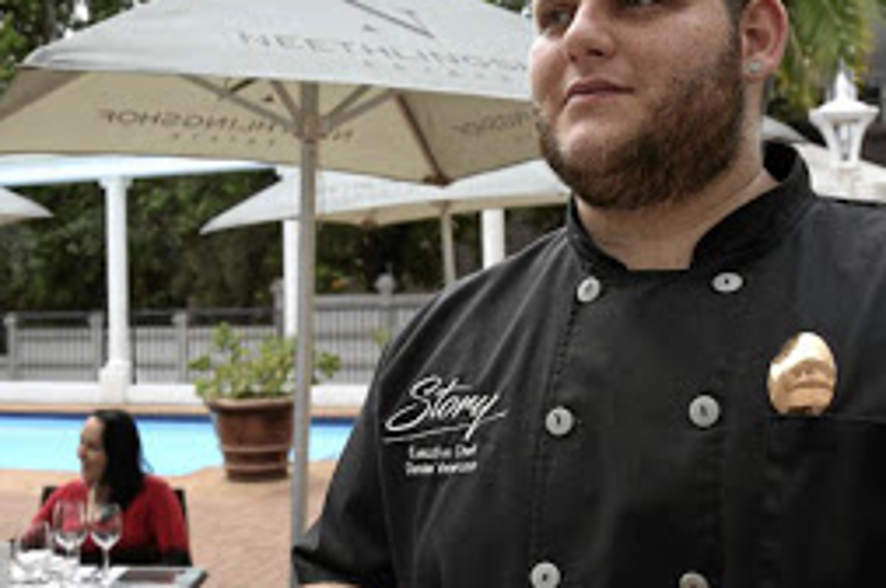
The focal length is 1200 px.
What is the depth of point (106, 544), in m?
4.266
